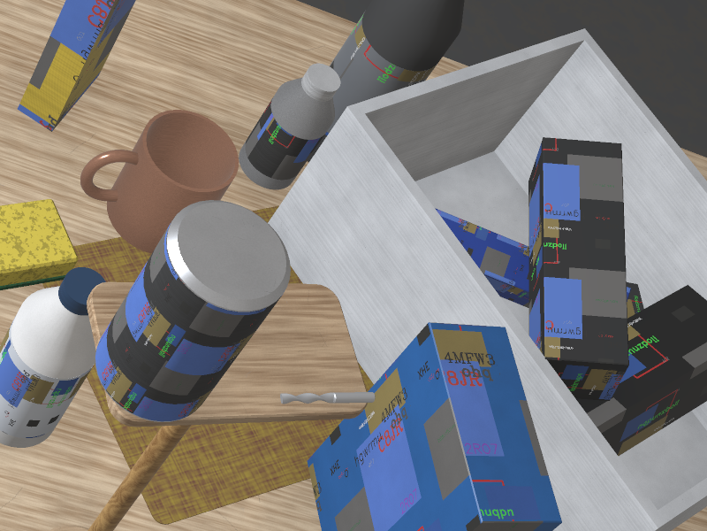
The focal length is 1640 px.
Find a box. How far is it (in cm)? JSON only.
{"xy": [439, 444], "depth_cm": 112.0}
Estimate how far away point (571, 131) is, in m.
1.515
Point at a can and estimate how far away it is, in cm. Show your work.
Pixel: (192, 310)
Edges: (137, 278), (244, 345)
Span in pixels = sqrt((244 - 137)^2 + (345 - 278)^2) = 126 px
Physical span ≈ 6.4 cm
Depth = focal length * physical span / span in pixels = 1640 * 6.4 / 126 = 83.3 cm
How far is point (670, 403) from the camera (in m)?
1.360
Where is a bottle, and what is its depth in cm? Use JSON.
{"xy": [290, 128], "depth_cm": 138.3}
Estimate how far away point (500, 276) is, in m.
1.353
